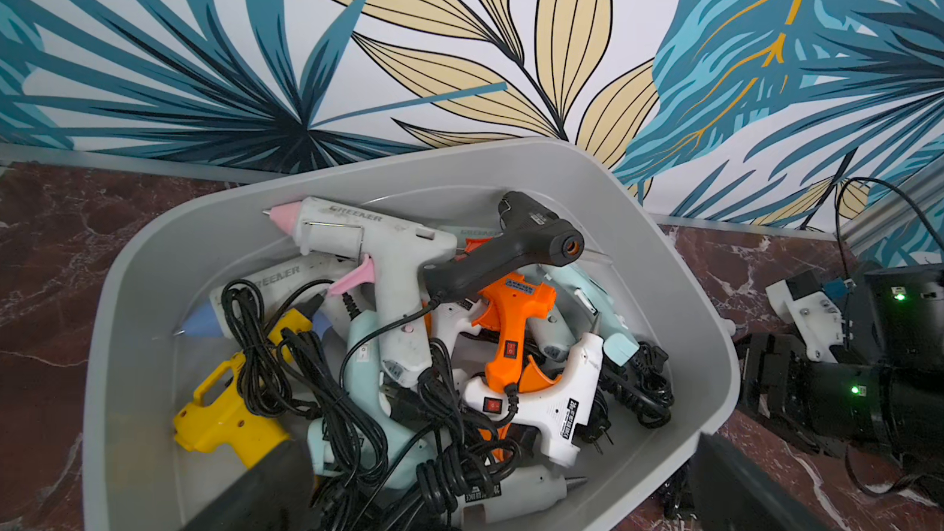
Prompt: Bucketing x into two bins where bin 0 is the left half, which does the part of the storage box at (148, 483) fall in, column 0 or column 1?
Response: column 0

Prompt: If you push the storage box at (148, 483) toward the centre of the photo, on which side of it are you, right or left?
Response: left

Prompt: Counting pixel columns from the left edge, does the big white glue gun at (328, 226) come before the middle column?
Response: yes

